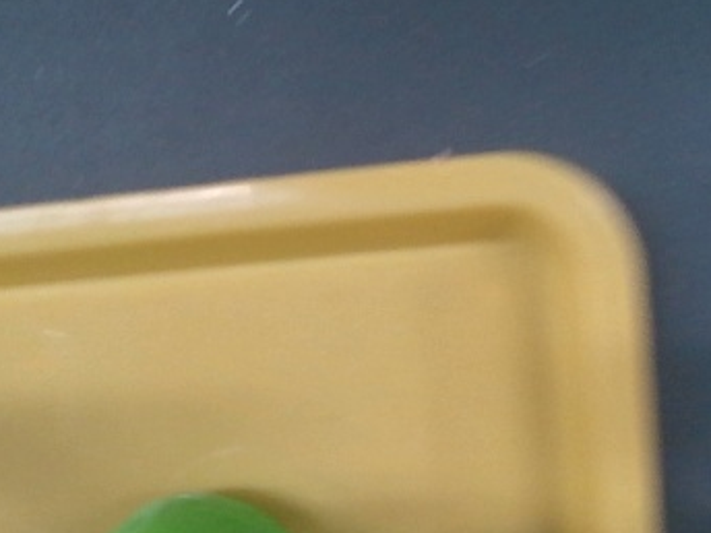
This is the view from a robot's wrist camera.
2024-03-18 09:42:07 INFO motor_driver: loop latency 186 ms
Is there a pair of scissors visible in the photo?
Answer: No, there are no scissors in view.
Camera distance of point (71,408)?
Answer: Approx. 26.8 centimetres.
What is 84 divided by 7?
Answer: 12
Give me the depth of the tray at (443,341).
Answer: Approx. 25.4 centimetres.
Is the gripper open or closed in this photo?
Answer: Can't tell; no gripper visible
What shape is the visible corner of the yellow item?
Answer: Rounded
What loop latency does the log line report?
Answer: The log line reports a loop latency of 186 ms.
